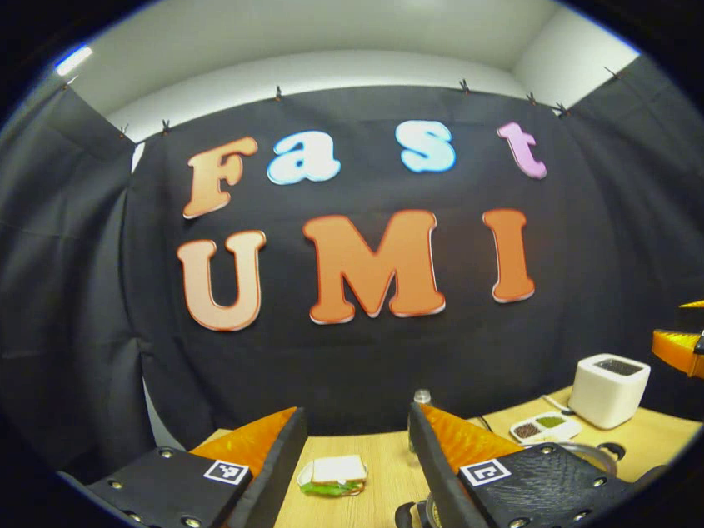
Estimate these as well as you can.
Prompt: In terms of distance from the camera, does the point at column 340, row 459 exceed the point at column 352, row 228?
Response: no

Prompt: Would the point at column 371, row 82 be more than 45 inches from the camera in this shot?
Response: no

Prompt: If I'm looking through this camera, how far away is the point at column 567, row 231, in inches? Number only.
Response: 23.4

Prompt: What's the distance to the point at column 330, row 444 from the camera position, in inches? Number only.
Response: 18.8

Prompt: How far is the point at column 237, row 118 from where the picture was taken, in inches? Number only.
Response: 29.0

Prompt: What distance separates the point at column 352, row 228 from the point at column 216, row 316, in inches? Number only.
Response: 18.1

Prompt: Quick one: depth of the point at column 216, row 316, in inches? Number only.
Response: 25.6

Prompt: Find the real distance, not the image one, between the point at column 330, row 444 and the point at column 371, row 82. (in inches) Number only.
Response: 49.8

